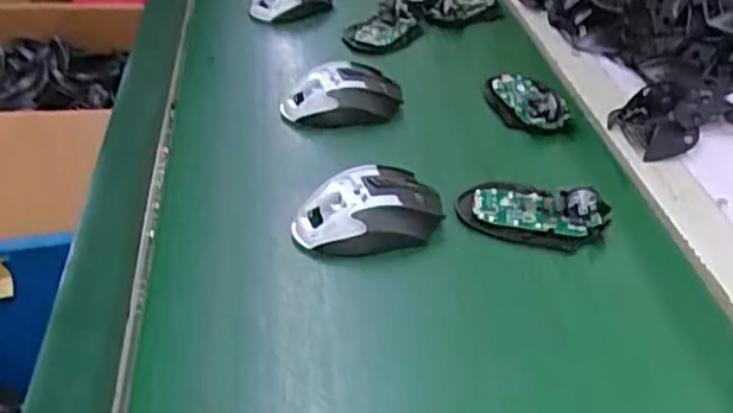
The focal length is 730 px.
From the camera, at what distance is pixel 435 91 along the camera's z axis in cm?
75.3

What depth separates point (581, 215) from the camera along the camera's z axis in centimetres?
57.5

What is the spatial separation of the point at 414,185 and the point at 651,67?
0.335 meters

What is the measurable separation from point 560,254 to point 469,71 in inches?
11.25

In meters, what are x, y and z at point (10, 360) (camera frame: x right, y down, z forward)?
(-0.411, 0.177, 0.846)

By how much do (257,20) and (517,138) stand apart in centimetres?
36.5

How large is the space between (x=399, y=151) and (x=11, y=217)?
1.926ft

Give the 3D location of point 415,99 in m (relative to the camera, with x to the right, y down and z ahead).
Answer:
(0.049, -0.109, 0.744)

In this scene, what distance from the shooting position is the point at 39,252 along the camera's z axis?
0.788m

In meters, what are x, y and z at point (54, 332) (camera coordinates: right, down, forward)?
(-0.193, 0.078, 0.454)

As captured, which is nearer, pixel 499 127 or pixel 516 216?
pixel 516 216

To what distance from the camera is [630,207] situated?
610mm

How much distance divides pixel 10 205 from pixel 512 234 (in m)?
0.716

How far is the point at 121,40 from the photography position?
3.968 ft

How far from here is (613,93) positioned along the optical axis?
77.0 cm

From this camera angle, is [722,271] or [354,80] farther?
[354,80]

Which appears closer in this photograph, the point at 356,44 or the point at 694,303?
the point at 694,303

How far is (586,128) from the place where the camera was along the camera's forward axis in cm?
69.1

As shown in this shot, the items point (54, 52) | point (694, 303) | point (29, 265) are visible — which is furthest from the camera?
point (54, 52)

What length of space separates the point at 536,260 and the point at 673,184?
17.3cm

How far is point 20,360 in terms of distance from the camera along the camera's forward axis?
84.7 centimetres

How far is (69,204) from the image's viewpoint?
95.2 cm

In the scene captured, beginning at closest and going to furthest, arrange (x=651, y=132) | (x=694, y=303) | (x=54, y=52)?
(x=694, y=303) < (x=651, y=132) < (x=54, y=52)
